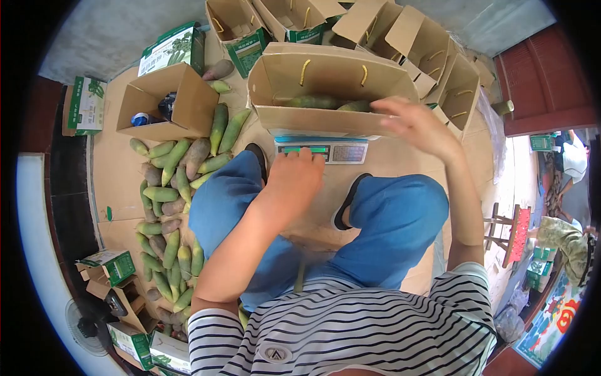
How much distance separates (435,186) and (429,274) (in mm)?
766

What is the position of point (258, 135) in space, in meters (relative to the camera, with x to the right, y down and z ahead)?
(-0.207, -0.188, 0.721)

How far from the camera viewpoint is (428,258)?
769 mm

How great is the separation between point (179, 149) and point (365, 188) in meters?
0.684

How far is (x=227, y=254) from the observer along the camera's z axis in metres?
0.231

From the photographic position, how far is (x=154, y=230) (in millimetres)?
629

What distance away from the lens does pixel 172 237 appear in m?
0.668

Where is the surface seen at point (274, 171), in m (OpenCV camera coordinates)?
(-0.051, -0.017, 0.262)

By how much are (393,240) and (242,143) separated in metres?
0.635

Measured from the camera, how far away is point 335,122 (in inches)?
15.76

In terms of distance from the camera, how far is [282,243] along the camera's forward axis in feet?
1.229

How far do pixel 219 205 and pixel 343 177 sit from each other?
54.3 cm

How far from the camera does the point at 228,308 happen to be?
0.828 feet

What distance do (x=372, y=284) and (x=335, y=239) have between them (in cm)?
37.7

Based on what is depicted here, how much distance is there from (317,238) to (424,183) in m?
0.524

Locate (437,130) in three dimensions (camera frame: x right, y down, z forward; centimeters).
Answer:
(17.3, -7.3, 21.7)

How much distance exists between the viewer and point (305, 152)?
0.295 meters

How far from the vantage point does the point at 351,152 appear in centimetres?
67.7
